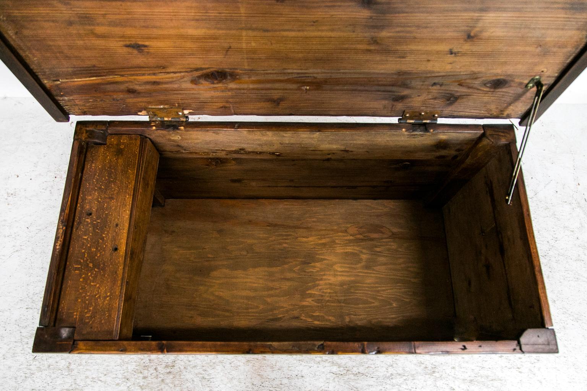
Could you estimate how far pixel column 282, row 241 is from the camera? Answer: 144.4 cm.
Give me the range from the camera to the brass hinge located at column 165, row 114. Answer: 117.0 cm.
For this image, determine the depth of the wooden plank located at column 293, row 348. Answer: 98.8 cm.
